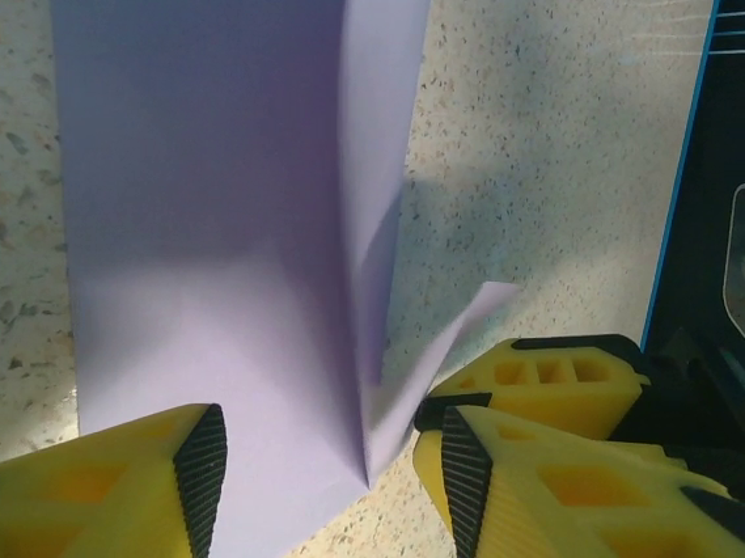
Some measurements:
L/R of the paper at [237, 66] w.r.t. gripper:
left
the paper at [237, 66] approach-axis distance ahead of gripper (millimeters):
48
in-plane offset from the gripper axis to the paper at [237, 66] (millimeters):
left by 21 / up by 57
